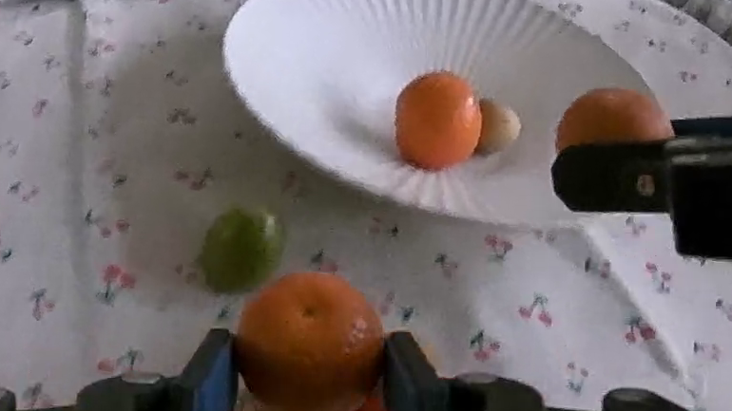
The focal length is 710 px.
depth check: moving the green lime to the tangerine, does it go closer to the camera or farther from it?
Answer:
Closer
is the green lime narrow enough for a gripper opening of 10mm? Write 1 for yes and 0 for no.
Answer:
0
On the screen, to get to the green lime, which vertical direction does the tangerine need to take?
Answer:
Up
